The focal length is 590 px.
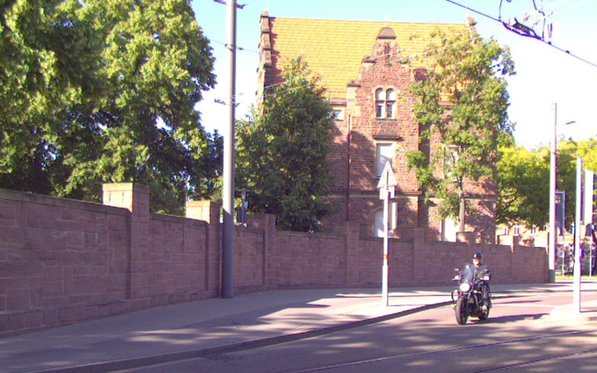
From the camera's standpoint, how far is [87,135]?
127 ft

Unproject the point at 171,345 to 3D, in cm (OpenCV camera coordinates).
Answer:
(-190, 229, 855)

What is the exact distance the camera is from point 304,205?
84.5 feet

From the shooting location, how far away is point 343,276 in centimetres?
2440

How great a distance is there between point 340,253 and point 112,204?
13.8 meters

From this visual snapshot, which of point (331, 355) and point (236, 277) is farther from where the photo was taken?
point (236, 277)

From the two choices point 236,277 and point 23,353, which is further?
point 236,277

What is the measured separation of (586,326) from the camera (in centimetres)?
1366

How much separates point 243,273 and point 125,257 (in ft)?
24.2

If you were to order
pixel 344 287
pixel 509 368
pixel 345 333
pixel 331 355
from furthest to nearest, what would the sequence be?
pixel 344 287
pixel 345 333
pixel 331 355
pixel 509 368

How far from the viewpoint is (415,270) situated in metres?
28.2

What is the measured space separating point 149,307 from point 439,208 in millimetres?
33468

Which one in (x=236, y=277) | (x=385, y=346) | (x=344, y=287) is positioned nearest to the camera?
(x=385, y=346)

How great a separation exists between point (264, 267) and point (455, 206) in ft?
76.0

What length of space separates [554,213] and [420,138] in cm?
1092

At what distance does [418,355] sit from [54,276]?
641cm

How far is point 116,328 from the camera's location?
9.71 m

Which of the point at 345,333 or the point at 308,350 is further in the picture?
the point at 345,333

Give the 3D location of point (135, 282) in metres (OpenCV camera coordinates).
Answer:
(-3.61, 2.04, 12.67)

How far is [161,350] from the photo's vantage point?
824 cm

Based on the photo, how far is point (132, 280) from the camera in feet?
41.2

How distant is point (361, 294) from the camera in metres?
19.1

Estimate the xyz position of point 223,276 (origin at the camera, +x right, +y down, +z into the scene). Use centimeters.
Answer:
(-216, 248, 1671)
